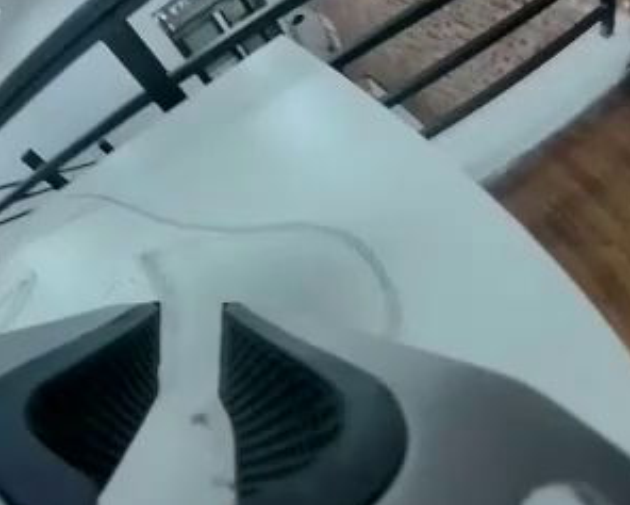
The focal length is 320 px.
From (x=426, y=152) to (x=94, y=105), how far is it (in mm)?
4970

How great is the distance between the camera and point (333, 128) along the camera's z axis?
26.8 cm

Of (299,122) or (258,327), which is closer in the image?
(258,327)

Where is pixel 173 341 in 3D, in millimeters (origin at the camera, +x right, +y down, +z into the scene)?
(-96, 69, 222)

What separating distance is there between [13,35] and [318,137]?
5770 millimetres

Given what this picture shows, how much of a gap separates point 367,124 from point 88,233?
0.356 metres

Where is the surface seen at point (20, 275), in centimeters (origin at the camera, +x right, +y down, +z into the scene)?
(-42.7, 6.9, 36.3)

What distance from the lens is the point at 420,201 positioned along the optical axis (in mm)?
209

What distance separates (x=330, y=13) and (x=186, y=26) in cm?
230.5

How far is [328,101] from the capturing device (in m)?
0.288

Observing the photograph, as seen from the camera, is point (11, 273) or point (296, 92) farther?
point (11, 273)

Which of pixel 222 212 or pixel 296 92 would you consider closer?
pixel 222 212

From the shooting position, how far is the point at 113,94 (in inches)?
138.78

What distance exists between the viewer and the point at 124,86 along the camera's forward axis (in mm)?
3512

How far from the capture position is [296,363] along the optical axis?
0.277 feet

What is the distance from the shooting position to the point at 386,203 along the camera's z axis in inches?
8.52

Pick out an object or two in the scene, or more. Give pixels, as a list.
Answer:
- white charger (164, 478)

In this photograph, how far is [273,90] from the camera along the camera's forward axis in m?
0.339
